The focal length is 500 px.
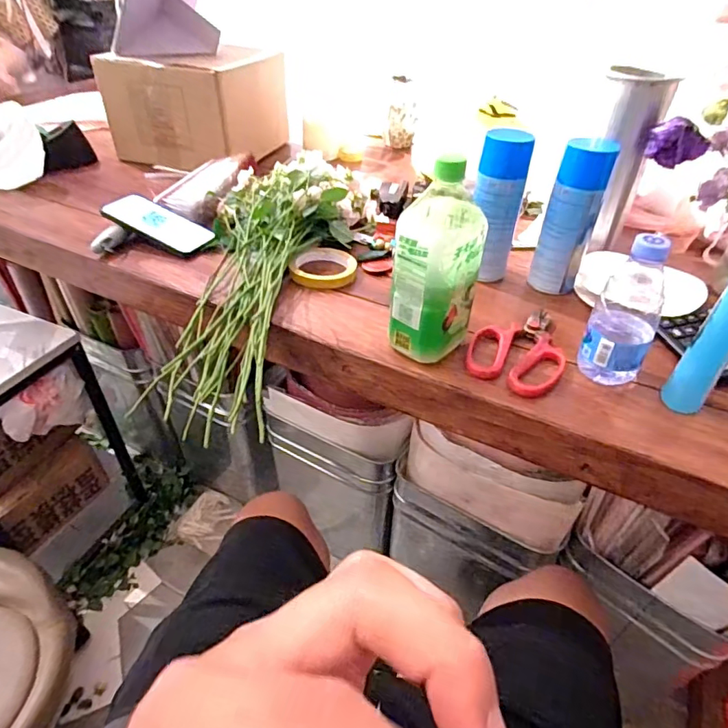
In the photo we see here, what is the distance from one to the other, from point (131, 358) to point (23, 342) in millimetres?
231

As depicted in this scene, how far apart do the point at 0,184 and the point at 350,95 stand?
2.543 ft

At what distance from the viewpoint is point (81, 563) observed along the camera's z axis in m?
1.159

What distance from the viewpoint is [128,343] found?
1092 mm

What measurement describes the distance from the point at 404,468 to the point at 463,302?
16.81 inches

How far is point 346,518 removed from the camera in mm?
1199

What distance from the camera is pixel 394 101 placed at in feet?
3.761

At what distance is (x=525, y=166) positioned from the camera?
2.085 ft

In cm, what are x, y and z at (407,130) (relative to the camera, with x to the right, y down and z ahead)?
(10.2, -54.8, 116.5)

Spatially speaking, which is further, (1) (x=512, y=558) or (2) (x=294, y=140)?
(2) (x=294, y=140)

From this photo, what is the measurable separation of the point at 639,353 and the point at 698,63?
2.440ft

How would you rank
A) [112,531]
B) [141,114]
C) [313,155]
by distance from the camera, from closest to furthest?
[313,155] → [141,114] → [112,531]

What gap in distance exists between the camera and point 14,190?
90.2 centimetres

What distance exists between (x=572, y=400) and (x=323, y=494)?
0.776 m

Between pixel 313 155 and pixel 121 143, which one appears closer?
pixel 313 155

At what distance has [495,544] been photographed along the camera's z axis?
2.747 ft

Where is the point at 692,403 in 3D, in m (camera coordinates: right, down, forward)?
(0.339, 0.041, 0.513)

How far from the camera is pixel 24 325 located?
3.053ft

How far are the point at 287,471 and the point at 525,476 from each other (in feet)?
2.005

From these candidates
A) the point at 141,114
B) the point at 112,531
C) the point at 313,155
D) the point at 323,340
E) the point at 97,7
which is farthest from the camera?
the point at 97,7

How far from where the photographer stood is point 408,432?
2.869 ft

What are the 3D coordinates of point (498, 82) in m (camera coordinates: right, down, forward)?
(0.290, -0.607, 1.073)
